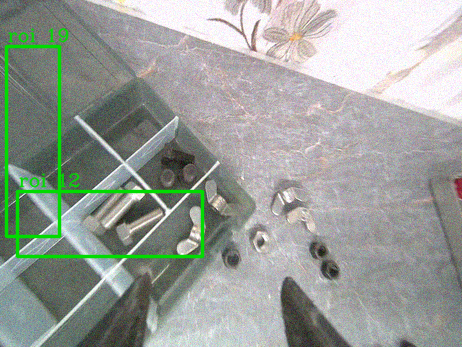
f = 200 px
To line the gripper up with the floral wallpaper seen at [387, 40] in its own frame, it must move 119 mm up.
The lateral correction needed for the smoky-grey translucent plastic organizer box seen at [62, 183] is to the left.
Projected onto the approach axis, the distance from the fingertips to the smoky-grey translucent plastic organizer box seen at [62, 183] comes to 139 mm.
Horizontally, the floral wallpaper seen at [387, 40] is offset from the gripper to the right.
